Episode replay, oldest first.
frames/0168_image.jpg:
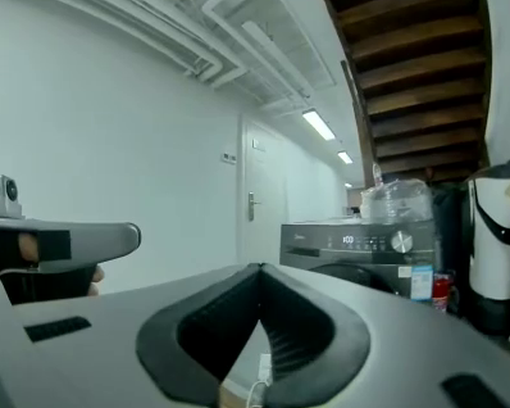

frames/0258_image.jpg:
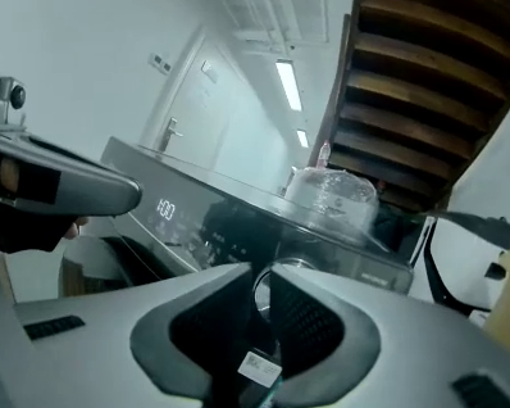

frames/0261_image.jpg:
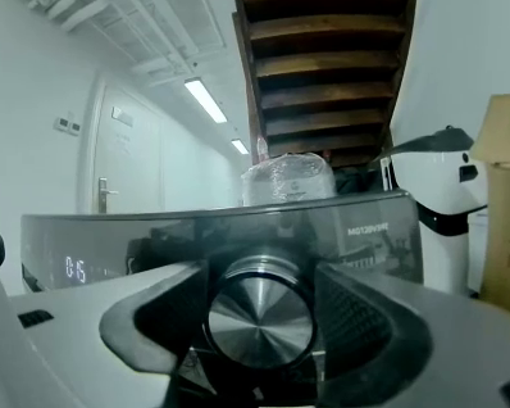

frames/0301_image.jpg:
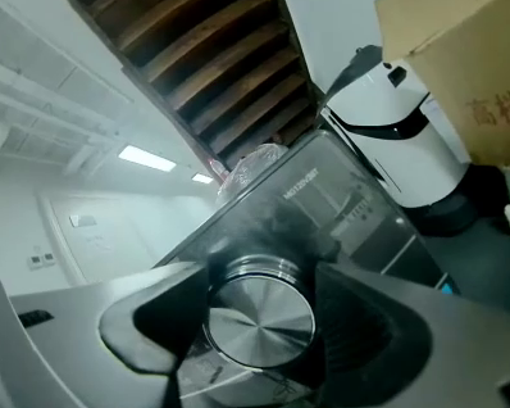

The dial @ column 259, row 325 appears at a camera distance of 9 centimeters.
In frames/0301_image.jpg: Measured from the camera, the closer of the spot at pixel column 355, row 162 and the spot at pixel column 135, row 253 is the spot at pixel column 355, row 162.
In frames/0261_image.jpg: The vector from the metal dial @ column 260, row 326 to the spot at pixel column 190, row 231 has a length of 7 centimeters.
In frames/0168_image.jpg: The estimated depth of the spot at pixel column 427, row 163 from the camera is 164 centimeters.
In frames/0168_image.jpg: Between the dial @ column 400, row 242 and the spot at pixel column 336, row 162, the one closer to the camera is the dial @ column 400, row 242.
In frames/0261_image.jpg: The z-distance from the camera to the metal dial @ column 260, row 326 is 9 centimeters.
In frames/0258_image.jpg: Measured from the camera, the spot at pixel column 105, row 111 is 102 centimeters away.
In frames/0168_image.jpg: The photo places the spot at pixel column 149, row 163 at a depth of 129 centimeters.
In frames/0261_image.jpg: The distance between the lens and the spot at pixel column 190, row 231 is 12 centimeters.
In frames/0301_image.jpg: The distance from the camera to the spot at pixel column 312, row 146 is 11 centimeters.
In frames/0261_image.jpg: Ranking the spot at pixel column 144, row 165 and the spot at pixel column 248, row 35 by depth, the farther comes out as the spot at pixel column 144, row 165.
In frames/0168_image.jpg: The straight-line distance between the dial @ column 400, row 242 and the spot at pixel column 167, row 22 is 182 centimeters.
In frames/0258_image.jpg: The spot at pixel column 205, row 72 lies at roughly 160 centimeters from the camera.
